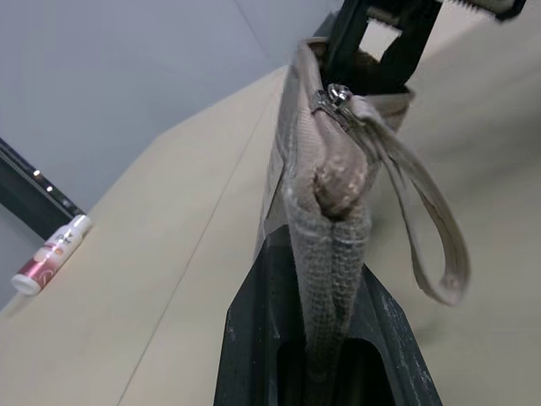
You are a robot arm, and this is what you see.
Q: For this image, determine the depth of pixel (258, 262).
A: 3 inches
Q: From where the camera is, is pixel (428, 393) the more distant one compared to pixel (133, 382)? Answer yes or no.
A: No
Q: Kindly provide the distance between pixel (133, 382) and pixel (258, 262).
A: 8 inches
